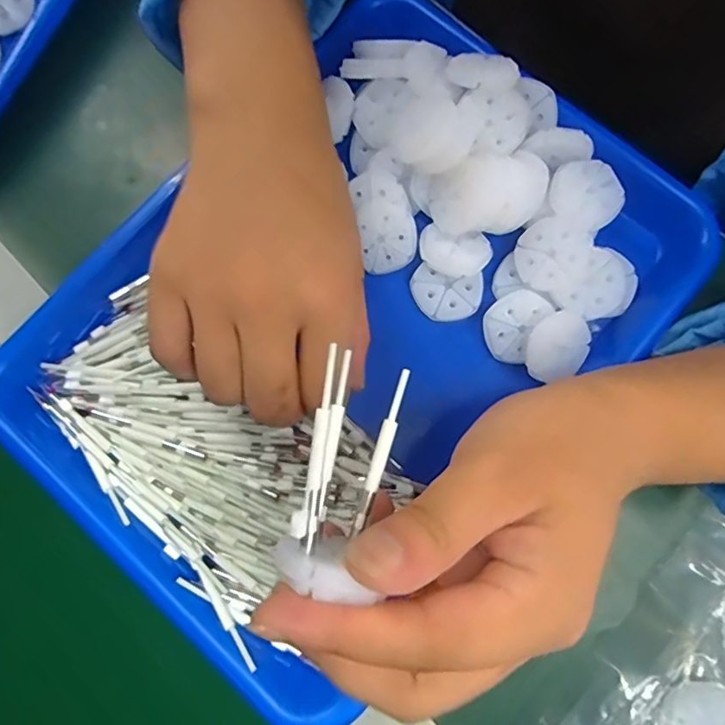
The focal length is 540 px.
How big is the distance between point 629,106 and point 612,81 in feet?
0.060

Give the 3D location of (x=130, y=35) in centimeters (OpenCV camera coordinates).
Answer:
(-15.1, -21.2, 34.3)

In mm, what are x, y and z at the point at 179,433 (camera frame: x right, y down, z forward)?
(-95, 36, 280)

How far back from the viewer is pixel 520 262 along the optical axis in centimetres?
28.6

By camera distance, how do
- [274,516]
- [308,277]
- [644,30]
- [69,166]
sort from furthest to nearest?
[69,166] → [644,30] → [274,516] → [308,277]

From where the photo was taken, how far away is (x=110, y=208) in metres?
0.320

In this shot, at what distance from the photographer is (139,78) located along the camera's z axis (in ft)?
1.102

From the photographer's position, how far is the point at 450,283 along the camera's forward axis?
11.52 inches

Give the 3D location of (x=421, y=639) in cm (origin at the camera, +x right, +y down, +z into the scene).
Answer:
(1.6, 7.6, 15.1)

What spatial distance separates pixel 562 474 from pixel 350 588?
0.255 feet

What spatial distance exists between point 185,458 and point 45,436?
0.256 ft

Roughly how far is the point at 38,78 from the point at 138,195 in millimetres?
108

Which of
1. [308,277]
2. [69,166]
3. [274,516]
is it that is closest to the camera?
[308,277]

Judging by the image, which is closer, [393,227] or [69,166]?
[393,227]

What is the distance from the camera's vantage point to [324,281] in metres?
0.217

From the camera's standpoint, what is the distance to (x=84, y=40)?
0.345m

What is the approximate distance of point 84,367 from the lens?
0.933ft

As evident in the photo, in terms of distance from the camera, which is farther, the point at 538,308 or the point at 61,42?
the point at 61,42

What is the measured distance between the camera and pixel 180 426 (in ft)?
0.924

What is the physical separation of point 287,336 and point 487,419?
8.6cm

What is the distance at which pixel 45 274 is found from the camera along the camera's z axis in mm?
311

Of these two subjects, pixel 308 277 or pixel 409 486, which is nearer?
pixel 308 277

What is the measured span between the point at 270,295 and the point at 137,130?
0.195 m
